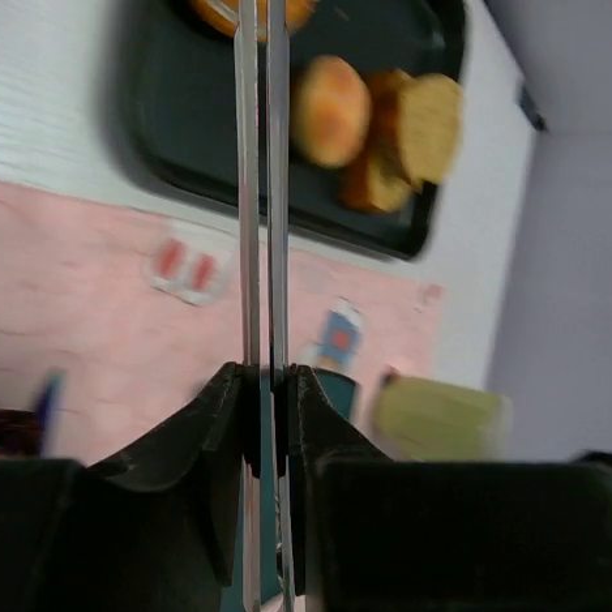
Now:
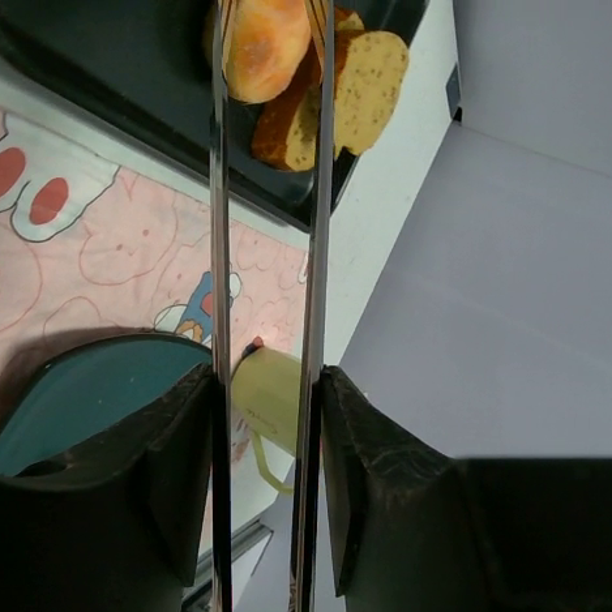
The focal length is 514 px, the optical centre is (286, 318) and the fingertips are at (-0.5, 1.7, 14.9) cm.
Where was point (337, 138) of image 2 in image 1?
[413, 174]
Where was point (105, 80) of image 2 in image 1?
[226, 179]
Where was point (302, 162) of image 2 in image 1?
[389, 202]
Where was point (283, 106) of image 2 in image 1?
[359, 161]
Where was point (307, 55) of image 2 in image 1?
[371, 117]
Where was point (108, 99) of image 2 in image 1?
[233, 191]
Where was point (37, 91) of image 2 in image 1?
[184, 199]
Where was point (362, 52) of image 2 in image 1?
[413, 99]
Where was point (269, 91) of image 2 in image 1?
[348, 154]
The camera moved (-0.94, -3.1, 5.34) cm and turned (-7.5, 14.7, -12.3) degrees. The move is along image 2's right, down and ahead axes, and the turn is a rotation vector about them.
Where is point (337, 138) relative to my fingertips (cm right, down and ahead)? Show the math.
In image 1: (413, 174)
Lens distortion: small
Without the rotation = (413, 174) rotated by (7.5, -14.7, 12.3) degrees = (317, 122)
Disparity in x = 317 − 337 = -20 px
Pixels from centre = 317 − 286 = 31 px
Depth = (focal length × move right − pixels from centre × move ahead) ÷ disparity = (514 × (-0.94) − 31 × 5.34) ÷ (-20) = (-483.16 − 165.54) ÷ (-20) = -648.7 ÷ (-20) = 32.4 cm
Right of the camera = (x − centre x) × depth ÷ focal length = (337 − 286) × 32.4 ÷ 514 = 3.2 cm
Down from the camera = (y − centre y) × depth ÷ focal length = (138 − 318) × 32.4 ÷ 514 = -11.3 cm
From the fingertips = (right, down, depth) − fingertips = (3.2, -11.3, 32.4) − (-0.5, 1.7, 14.9) = (3.7, -13.0, 17.5) cm
Would the fingertips close on that exact spot? no
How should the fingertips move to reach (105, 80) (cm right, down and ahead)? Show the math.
In image 1: (226, 179)
Lens distortion: small, but the shift is too small to rely on once the turn is undone
Depth by eye ≈ 21.7 cm
Right of the camera ≈ -7.7 cm
Down from the camera ≈ -10.2 cm
From the fingertips = (right, down, depth) − fingertips = (-7.7, -10.2, 21.7) − (-0.5, 1.7, 14.9) = (-7.2, -11.9, 6.8) cm
Would the fingertips close on that exact spot? no
